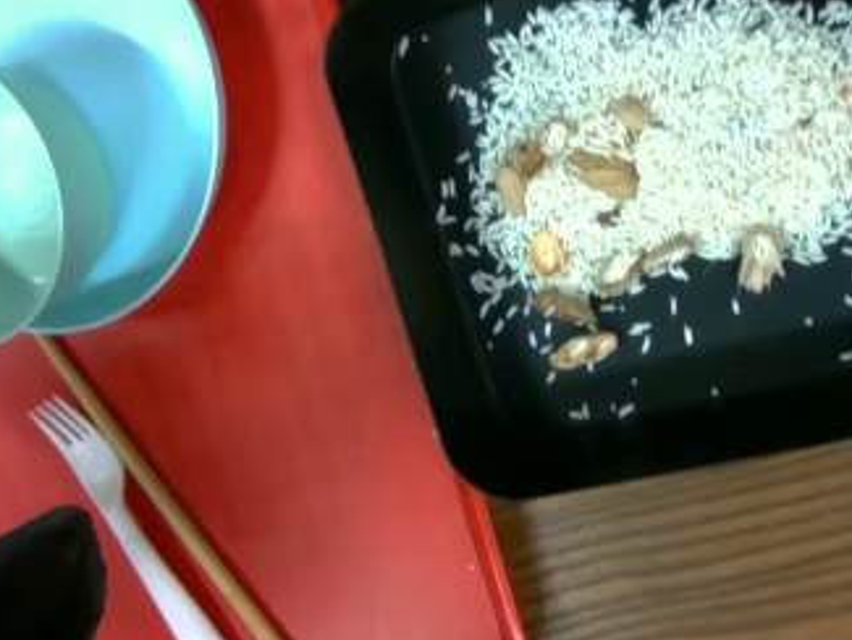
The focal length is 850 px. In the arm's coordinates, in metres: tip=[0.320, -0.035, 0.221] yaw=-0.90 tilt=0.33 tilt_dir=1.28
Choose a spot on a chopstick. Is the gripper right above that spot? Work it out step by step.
Chopstick: pixel (72, 373)
Spot straight below the gripper: (630, 238)
Error right in the picture ≈ -0.246 m
Error up in the picture ≈ -0.072 m
Picture right, in the arm's axes = (cos(yaw), sin(yaw)) = (cos(-0.90), sin(-0.90)) = (0.622, -0.783)
Picture up, in the arm's axes = (-sin(yaw), cos(yaw)) = (0.783, 0.622)
Move = error right × picture right + error up × picture up = -0.246 × (0.622, -0.783) + (-0.072) × (0.783, 0.622) = (-0.209, 0.148) m
New position = tip + move = (0.320, -0.035) + (-0.209, 0.148) = (0.111, 0.113) m
Distance to move = √((-0.209)² + 0.148²) = 0.256 m
Lined up (within 0.02 m)? 0.256 ≥ 0.02, so no
